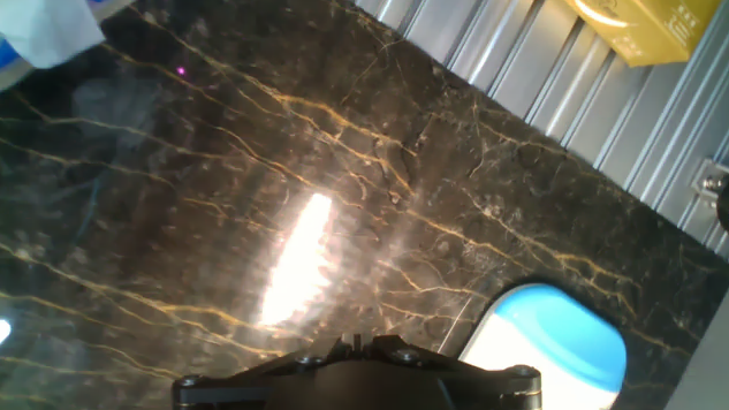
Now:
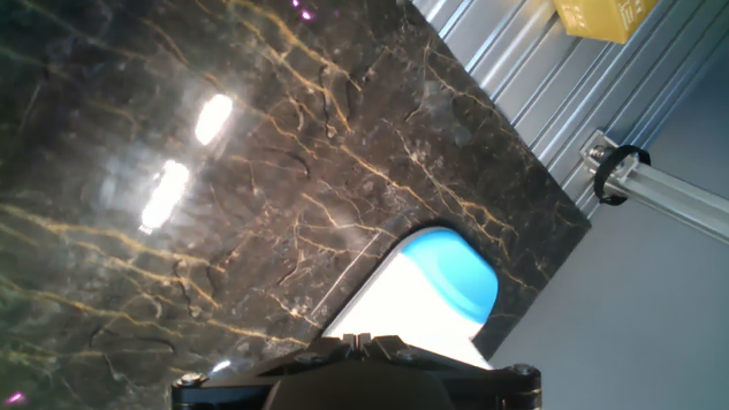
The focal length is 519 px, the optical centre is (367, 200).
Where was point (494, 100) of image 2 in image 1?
[566, 145]
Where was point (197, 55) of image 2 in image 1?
[263, 148]
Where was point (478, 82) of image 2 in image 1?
[541, 129]
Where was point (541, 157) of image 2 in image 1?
[643, 197]
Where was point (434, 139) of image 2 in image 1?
[506, 192]
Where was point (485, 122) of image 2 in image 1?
[561, 168]
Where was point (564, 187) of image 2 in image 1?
[684, 227]
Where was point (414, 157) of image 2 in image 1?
[487, 212]
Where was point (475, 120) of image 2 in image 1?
[548, 167]
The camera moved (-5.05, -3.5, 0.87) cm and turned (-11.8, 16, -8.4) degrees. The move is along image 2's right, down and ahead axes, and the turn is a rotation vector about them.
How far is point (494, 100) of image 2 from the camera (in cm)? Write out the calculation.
Match in image 1: (566, 145)
Lens distortion: small
Without the rotation = (566, 145) rotated by (11.8, -16, 8.4) degrees = (430, 59)
Parallax in x = 430 - 494 = -64 px
Pixels from centre = 430 - 367 = 63 px
Depth = (focal length · move right - pixels from centre · move ahead) / parallax = (519 · (-5.05) - 63 · 0.87) / (-64) = (-2620.95 - 54.81) / (-64) = -2675.76 / (-64) = 41.8 cm
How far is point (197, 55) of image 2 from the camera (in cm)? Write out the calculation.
Match in image 1: (263, 148)
Lens distortion: small
Without the rotation = (263, 148) rotated by (11.8, -16, 8.4) degrees = (108, -5)
Parallax in x = 108 - 197 = -89 px
Pixels from centre = 108 - 367 = -259 px
Depth = (focal length · move right - pixels from centre · move ahead) / parallax = (519 · (-5.05) - (-259) · 0.87) / (-89) = (-2620.95 - (-225.33)) / (-89) = -2395.62 / (-89) = 26.9 cm
